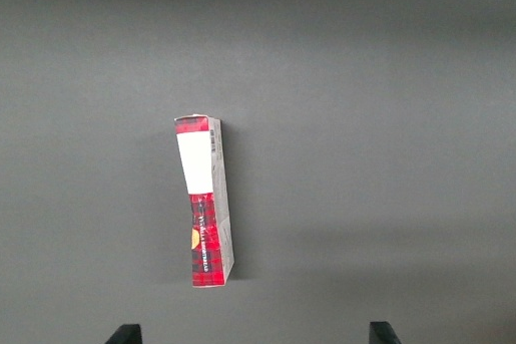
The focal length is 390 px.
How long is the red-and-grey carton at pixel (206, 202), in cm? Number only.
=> 21.2
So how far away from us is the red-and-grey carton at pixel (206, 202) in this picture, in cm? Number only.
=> 47.0
